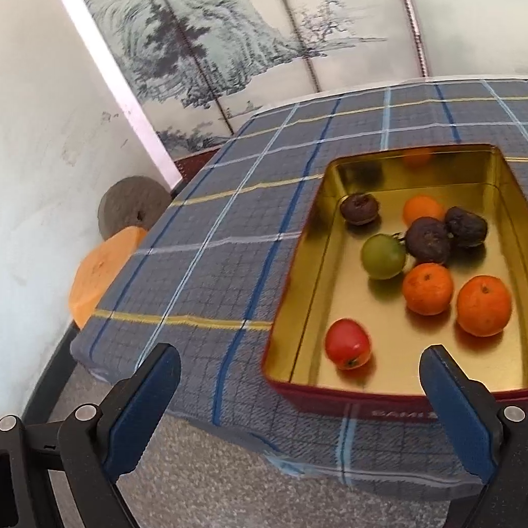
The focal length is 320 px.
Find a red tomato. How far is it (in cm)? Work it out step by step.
Pixel: (347, 339)
Edges: (325, 349), (369, 338)
Size in pixels = √((369 − 325)² + (349 − 338)²) = 45 px
Real size ≈ 2.9 cm
Distance from the camera = focal length × real size ÷ size in pixels = 320 × 2.9 ÷ 45 = 20.6 cm
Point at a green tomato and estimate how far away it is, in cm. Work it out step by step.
Pixel: (380, 254)
Edges: (360, 256), (405, 256)
Size in pixels = 405 − 360 = 45 px
Real size ≈ 3.3 cm
Distance from the camera = focal length × real size ÷ size in pixels = 320 × 3.3 ÷ 45 = 23.5 cm
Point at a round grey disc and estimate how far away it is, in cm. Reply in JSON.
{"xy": [133, 201], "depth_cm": 147.7}
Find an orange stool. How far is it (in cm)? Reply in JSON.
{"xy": [105, 261], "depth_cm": 81.0}
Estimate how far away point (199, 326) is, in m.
0.280
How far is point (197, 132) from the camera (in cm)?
149.7
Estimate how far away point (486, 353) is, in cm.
17.5
